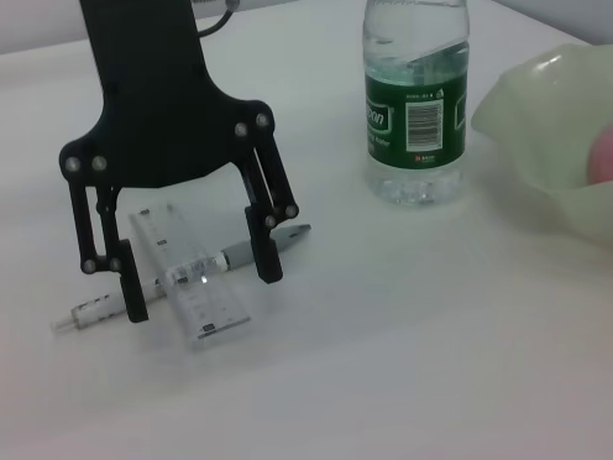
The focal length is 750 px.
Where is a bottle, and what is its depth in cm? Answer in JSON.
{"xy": [415, 30], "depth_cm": 40.2}
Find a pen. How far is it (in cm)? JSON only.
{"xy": [108, 306], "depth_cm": 38.2}
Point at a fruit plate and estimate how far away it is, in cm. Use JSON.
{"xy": [548, 108], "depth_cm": 47.8}
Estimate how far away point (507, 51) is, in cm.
66.0
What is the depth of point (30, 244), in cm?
45.1
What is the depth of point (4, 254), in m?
0.445
